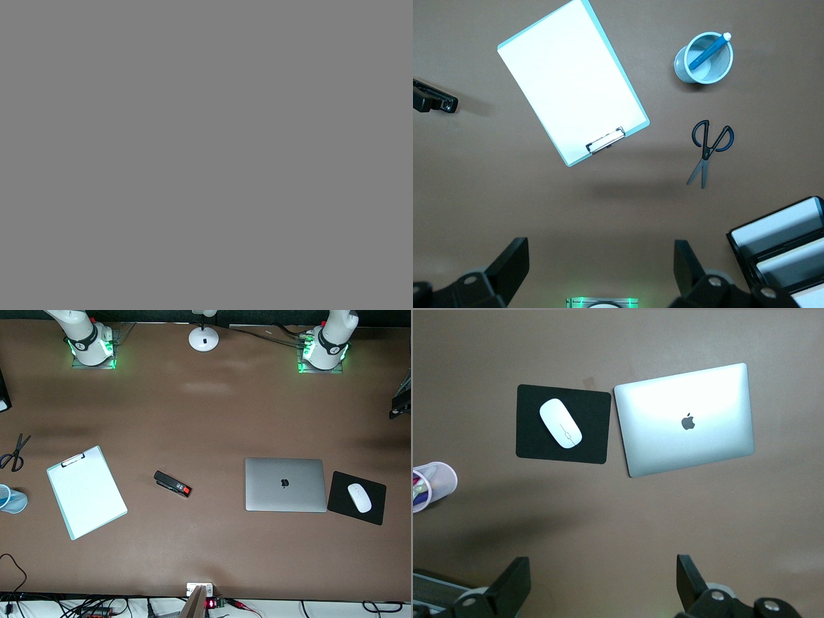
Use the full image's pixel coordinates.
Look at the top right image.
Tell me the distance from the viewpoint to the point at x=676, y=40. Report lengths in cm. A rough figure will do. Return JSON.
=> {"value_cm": 53}
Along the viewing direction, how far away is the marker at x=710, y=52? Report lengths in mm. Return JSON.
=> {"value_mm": 457}
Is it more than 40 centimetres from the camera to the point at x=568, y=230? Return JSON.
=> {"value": true}
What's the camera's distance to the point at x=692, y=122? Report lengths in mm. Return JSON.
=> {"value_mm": 572}
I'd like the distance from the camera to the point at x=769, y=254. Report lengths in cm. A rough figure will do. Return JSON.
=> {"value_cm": 52}
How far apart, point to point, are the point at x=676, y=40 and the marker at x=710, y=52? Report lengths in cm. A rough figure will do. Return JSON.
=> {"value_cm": 11}
